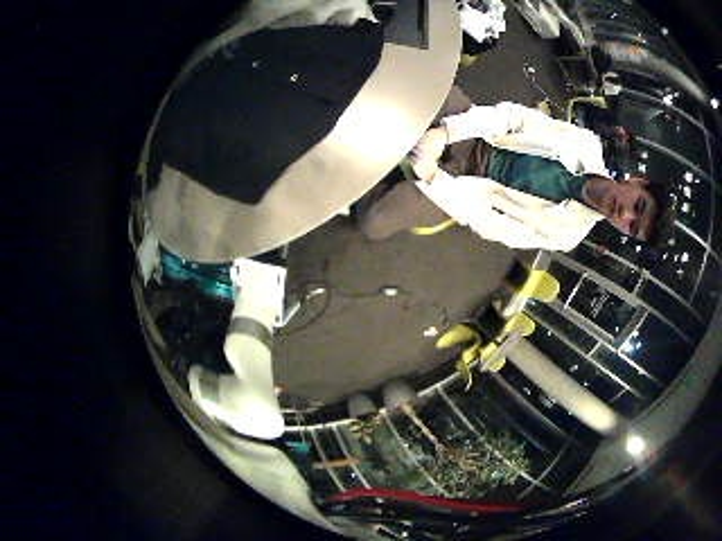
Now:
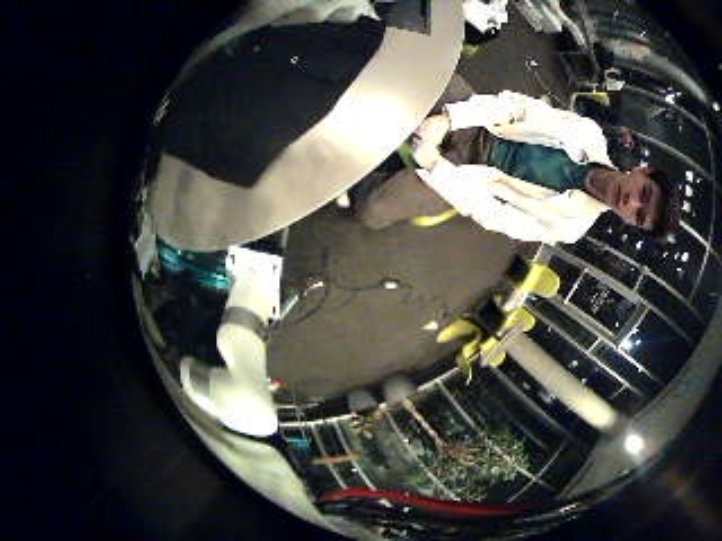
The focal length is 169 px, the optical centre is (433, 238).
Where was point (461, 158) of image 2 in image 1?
[459, 169]
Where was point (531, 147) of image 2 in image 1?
[528, 158]
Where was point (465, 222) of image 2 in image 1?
[464, 231]
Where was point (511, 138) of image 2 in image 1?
[508, 149]
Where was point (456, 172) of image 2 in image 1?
[455, 183]
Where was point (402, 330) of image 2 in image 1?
[402, 335]
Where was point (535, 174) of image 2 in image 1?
[532, 185]
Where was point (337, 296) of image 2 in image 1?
[337, 303]
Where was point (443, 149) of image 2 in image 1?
[441, 161]
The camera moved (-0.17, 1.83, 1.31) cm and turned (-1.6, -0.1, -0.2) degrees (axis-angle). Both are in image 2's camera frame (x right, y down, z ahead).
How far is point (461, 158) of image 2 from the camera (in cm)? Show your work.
In image 1: (459, 169)
Lens distortion: small
Corrected for the turn = (459, 169) rotated by (1.6, 0.1, 0.2) degrees = (460, 164)
Disparity in y = 164 - 158 = 6 px, too small to triangulate
Depth by eye ≈ 59.7 cm
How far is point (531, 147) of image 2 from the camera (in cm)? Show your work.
In image 1: (528, 158)
Lens distortion: too large to triangulate
Depth by eye ≈ 47.5 cm
